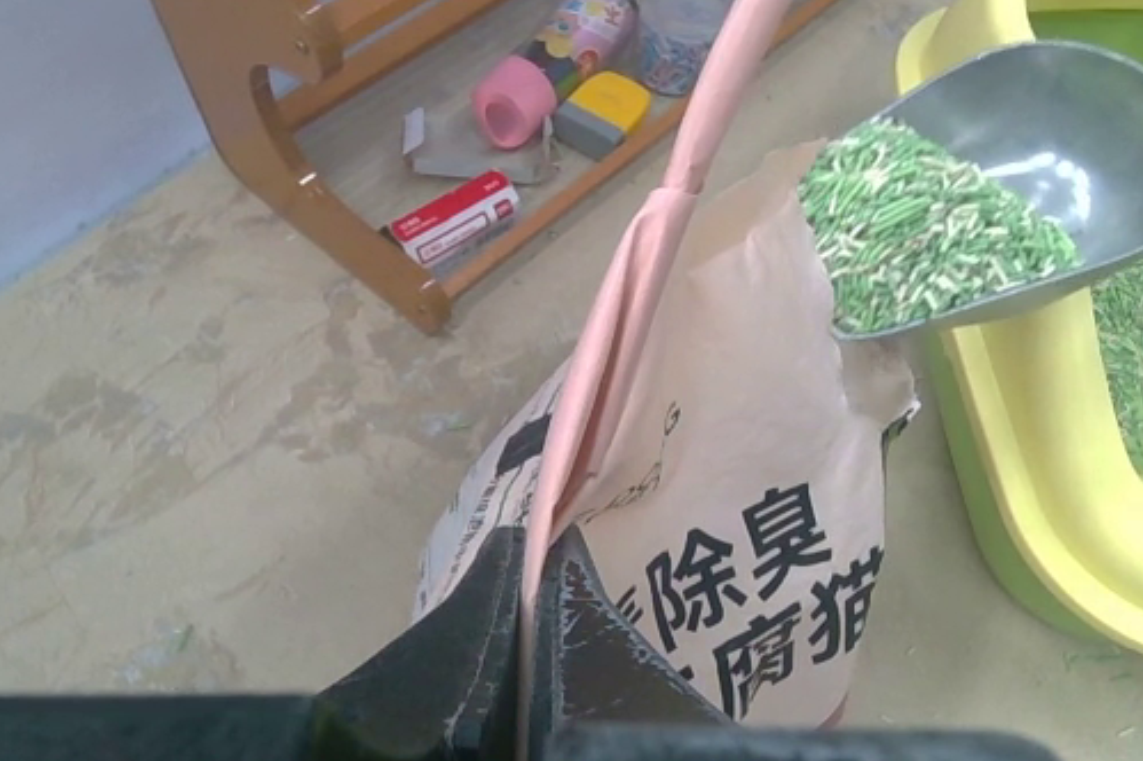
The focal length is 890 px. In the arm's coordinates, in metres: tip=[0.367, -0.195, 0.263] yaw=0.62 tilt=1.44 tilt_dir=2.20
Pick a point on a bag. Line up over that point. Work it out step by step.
Bag: at (706, 436)
Spot straight below the gripper: (539, 549)
Error right in the image ~ 0.032 m
Error up in the image ~ 0.035 m
Image right, in the arm's axes = (cos(yaw), sin(yaw)) = (cos(0.62), sin(0.62)) = (0.814, 0.581)
Image up, in the arm's axes = (-sin(yaw), cos(yaw)) = (-0.581, 0.814)
Move = error right * image right + error up * image up = 0.032 * (0.814, 0.581) + 0.035 * (-0.581, 0.814) = (0.006, 0.047) m
Target = tip + move = (0.367, -0.195) + (0.006, 0.047) = (0.373, -0.148) m
Length of the move = sqrt(0.006**2 + 0.047**2) = 0.047 m
Lined up before moving (within 0.02 m)? 0.047 >= 0.02, so no
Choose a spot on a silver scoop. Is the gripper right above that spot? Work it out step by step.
Silver scoop: at (1068, 122)
Spot straight below the gripper: (539, 549)
Error right in the image ~ 0.160 m
Error up in the image ~ 0.167 m
Image right, in the arm's axes = (cos(yaw), sin(yaw)) = (cos(0.62), sin(0.62)) = (0.814, 0.581)
Image up, in the arm's axes = (-sin(yaw), cos(yaw)) = (-0.581, 0.814)
Move = error right * image right + error up * image up = 0.160 * (0.814, 0.581) + 0.167 * (-0.581, 0.814) = (0.033, 0.229) m
Target = tip + move = (0.367, -0.195) + (0.033, 0.229) = (0.400, 0.034) m
Length of the move = sqrt(0.033**2 + 0.229**2) = 0.231 m
Lined up (within 0.02 m)? 0.231 >= 0.02, so no
